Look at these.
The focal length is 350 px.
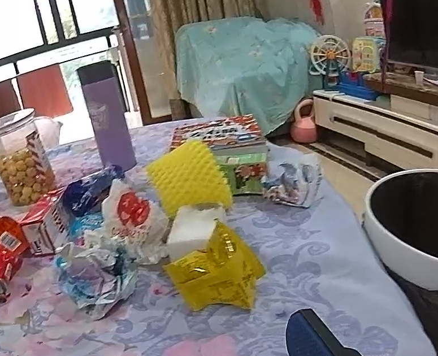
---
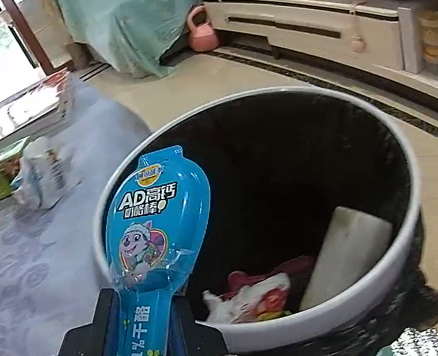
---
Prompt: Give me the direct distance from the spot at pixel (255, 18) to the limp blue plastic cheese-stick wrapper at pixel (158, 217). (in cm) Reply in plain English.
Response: The spot at pixel (255, 18) and the limp blue plastic cheese-stick wrapper at pixel (158, 217) are 151.4 centimetres apart.

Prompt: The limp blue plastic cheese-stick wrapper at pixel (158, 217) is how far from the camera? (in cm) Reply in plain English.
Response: The z-distance from the camera to the limp blue plastic cheese-stick wrapper at pixel (158, 217) is 10.8 centimetres.

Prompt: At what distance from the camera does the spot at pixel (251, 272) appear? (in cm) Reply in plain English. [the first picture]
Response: The spot at pixel (251, 272) sits 27.0 centimetres from the camera.

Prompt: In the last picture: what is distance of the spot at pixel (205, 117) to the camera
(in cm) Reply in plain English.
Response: Seen from the camera, the spot at pixel (205, 117) lies at a depth of 28.0 centimetres.

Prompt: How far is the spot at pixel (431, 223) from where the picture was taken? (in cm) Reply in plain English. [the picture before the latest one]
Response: Measured from the camera, the spot at pixel (431, 223) is 37.3 centimetres away.

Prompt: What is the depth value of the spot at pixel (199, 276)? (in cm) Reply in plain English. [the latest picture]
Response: Looking through the camera, the spot at pixel (199, 276) is about 29.4 centimetres away.

